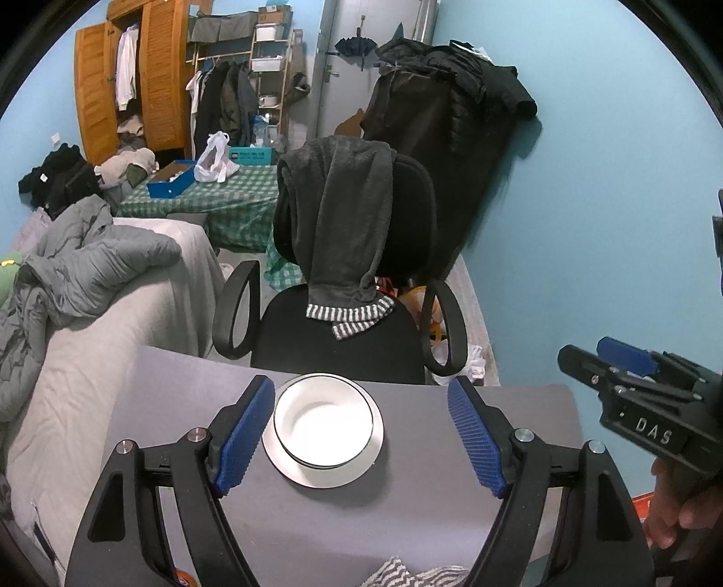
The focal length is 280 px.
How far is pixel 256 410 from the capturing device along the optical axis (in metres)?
0.100

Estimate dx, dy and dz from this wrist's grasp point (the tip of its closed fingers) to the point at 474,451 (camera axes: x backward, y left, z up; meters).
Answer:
(0.041, -0.044, -0.021)

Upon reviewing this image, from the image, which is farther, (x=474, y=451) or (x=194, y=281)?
(x=194, y=281)

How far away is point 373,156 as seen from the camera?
0.616m

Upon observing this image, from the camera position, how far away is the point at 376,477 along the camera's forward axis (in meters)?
0.360

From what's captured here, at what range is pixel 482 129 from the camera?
70.2cm

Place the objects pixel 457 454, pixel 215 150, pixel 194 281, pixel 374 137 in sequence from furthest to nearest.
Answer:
pixel 215 150 → pixel 194 281 → pixel 374 137 → pixel 457 454

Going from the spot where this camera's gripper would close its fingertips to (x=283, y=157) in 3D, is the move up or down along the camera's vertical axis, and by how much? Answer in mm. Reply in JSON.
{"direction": "up", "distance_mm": 393}

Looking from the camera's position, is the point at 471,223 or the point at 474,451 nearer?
the point at 474,451

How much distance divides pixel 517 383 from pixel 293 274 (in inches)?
47.07

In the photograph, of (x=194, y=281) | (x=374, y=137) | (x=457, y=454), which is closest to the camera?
(x=457, y=454)

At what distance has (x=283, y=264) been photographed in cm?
148.6

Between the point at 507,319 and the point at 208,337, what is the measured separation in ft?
3.945

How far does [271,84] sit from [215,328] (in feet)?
6.715

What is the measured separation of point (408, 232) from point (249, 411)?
0.692 metres

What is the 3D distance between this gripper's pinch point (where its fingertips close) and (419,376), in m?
0.632

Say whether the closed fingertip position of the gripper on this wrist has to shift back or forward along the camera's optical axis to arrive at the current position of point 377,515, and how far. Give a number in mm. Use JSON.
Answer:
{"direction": "forward", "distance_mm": 192}

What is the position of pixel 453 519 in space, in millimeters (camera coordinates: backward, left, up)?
(-324, -147, -339)

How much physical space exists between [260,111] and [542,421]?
7.460 ft

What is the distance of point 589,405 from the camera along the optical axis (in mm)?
430

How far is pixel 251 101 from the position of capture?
4.624 feet

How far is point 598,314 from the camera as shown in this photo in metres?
0.448

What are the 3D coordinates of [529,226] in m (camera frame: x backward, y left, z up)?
(-0.712, -0.513, 0.238)

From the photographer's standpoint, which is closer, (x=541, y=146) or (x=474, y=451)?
(x=474, y=451)

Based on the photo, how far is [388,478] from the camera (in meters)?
0.361

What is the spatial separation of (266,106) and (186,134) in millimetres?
645

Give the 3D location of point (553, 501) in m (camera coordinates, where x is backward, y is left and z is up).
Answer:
(-0.338, -0.376, -0.383)
